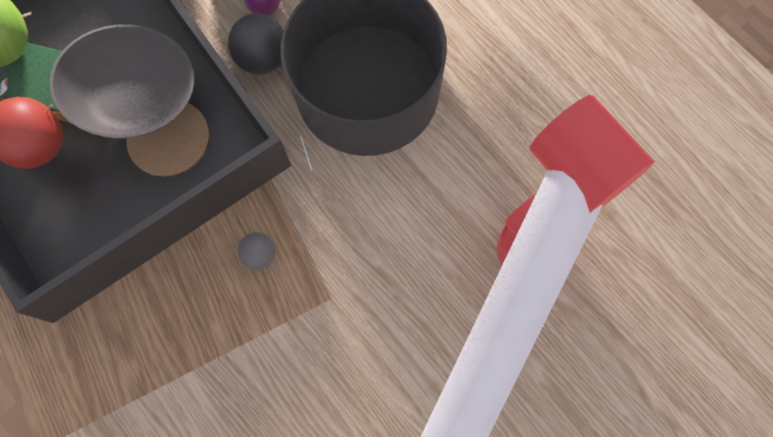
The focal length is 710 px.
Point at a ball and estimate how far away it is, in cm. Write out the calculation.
Location: (256, 44)
Opposite edges: (253, 73), (256, 14)
Size in pixels = sqrt((256 - 253)**2 + (73 - 14)**2) = 59 px
True size ~ 6.3 cm
Depth = focal length * true size / size in pixels = 710 * 6.3 / 59 = 75.8 cm
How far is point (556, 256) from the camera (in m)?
0.45
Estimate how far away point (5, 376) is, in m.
1.43
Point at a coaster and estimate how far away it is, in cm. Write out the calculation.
Location: (172, 145)
Opposite edges: (137, 166), (207, 125)
Size in pixels = sqrt((207 - 137)**2 + (166 - 125)**2) = 81 px
True size ~ 8.9 cm
Depth = focal length * true size / size in pixels = 710 * 8.9 / 81 = 78.0 cm
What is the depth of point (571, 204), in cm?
44.1
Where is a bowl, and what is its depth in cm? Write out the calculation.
Location: (121, 81)
Opposite edges: (50, 81), (193, 81)
Size in pixels = 193 - 50 = 143 px
True size ~ 14.4 cm
Depth = focal length * true size / size in pixels = 710 * 14.4 / 143 = 71.5 cm
